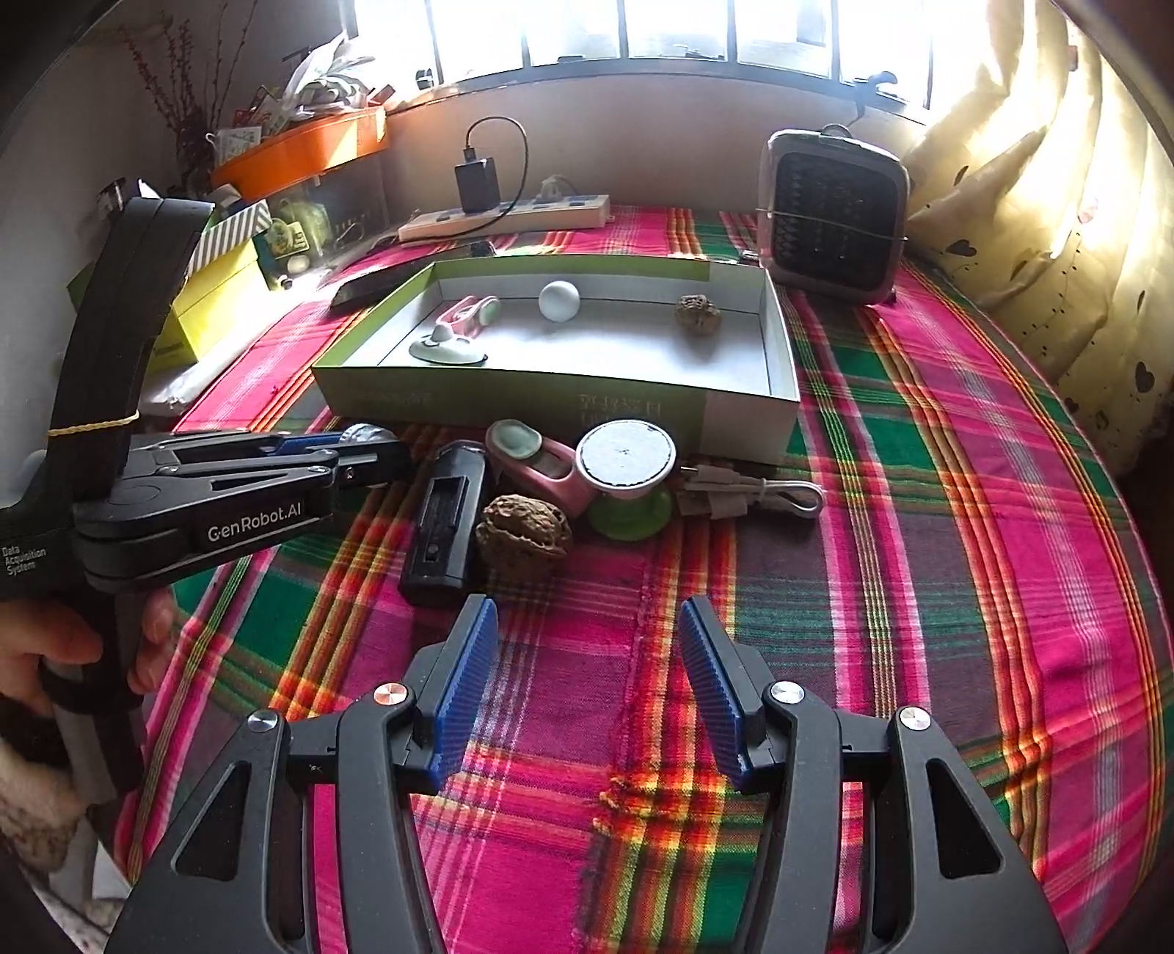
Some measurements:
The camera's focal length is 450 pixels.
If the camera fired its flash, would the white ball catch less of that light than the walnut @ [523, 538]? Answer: yes
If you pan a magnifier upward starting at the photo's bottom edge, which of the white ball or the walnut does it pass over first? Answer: the walnut
